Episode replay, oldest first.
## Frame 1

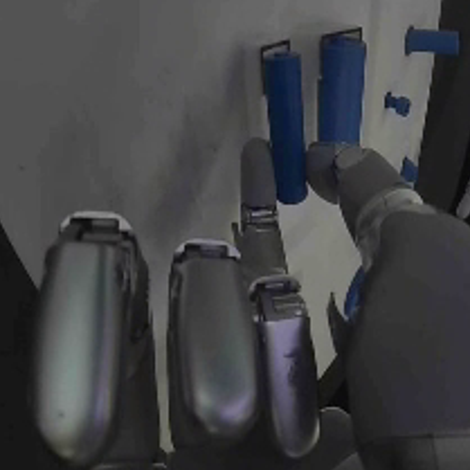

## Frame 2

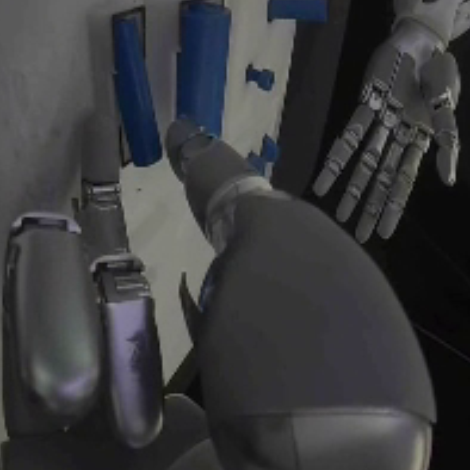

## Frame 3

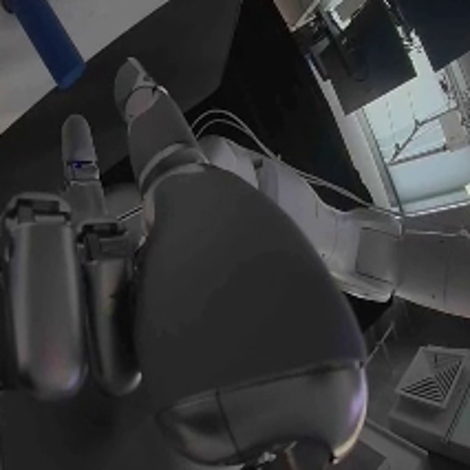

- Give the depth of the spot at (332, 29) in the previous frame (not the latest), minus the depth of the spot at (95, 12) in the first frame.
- 43.4 centimetres
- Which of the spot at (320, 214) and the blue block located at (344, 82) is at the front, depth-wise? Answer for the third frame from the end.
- the blue block located at (344, 82)
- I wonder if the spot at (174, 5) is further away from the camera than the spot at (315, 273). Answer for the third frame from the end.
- no
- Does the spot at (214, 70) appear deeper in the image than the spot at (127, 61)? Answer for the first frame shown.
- yes
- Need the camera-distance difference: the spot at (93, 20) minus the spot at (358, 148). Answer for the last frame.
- about -297.7 centimetres
